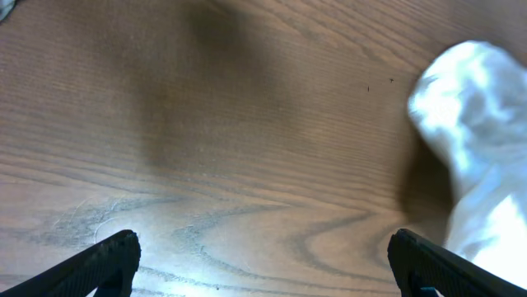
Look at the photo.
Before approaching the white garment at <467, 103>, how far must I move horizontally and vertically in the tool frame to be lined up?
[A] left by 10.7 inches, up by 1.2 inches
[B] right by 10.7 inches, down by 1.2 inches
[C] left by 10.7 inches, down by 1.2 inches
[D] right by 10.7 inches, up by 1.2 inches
[B] right by 10.7 inches, down by 1.2 inches
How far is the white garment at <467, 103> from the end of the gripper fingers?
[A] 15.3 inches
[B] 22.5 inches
[A] 15.3 inches
